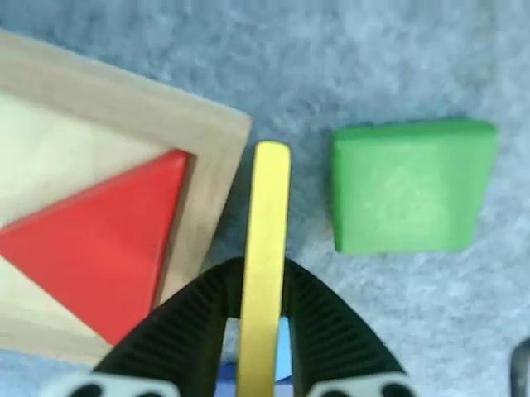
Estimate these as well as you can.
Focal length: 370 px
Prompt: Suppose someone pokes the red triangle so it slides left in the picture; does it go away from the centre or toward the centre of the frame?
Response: Away from the centre.

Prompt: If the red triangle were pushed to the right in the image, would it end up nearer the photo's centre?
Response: Yes.

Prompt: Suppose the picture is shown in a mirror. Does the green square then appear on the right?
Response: No.

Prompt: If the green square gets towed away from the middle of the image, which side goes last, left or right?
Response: Left.

